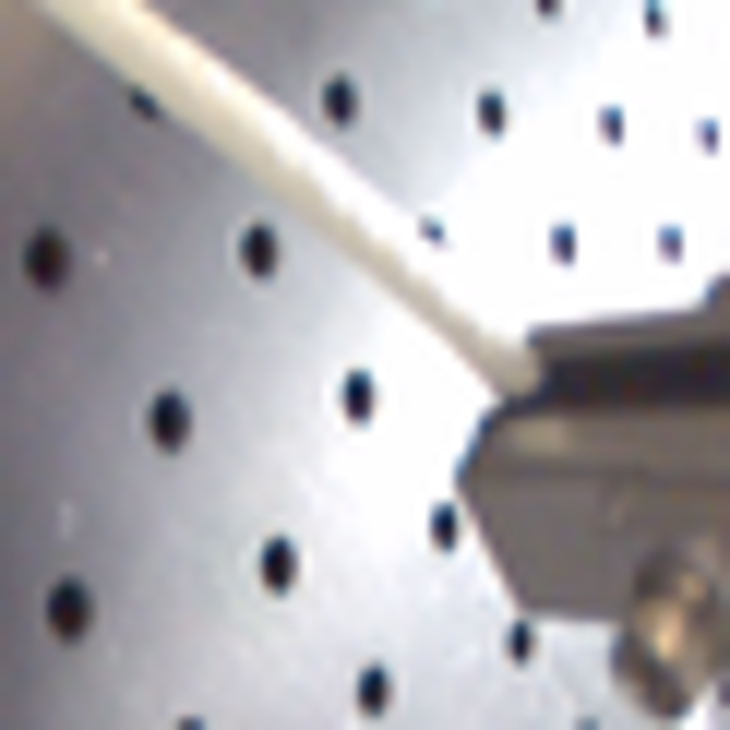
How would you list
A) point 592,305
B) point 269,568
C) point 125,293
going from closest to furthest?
point 125,293
point 269,568
point 592,305

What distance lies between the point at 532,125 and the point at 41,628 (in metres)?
0.113

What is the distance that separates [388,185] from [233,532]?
0.050m

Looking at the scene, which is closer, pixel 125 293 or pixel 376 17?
pixel 125 293

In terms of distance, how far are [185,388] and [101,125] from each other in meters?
0.030

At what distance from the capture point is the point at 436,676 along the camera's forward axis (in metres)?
0.202

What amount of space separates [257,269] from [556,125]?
0.067 metres

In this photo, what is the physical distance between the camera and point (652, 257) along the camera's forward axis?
0.245 meters

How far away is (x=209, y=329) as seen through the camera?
175 millimetres

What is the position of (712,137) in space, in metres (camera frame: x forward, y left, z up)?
(0.267, -0.076, 0.038)

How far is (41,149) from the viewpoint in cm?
15.8

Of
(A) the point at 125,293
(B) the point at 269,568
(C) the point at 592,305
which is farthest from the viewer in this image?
(C) the point at 592,305

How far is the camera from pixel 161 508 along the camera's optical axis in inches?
6.65

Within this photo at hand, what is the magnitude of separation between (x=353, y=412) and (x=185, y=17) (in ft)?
0.183

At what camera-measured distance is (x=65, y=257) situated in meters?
0.163

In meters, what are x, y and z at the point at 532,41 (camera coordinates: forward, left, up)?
(0.223, -0.030, 0.044)

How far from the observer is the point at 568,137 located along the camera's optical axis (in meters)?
0.229

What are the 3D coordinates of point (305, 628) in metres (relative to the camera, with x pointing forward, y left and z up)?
(0.185, 0.009, -0.029)

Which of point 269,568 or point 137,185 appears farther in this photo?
point 269,568

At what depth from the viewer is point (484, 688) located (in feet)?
0.689

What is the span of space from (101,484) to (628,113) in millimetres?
127

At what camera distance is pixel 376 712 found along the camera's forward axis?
0.646 ft

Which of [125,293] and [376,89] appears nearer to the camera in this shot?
[125,293]
